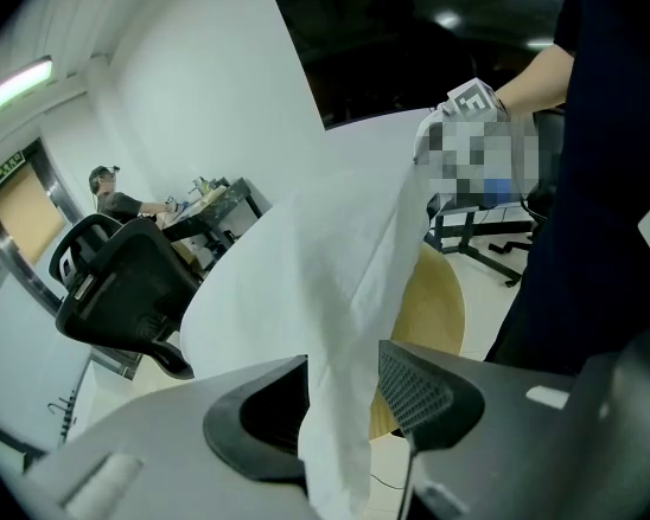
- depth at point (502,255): 96.2 centimeters
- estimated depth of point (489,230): 109.8 centimeters
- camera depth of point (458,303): 29.2 centimeters
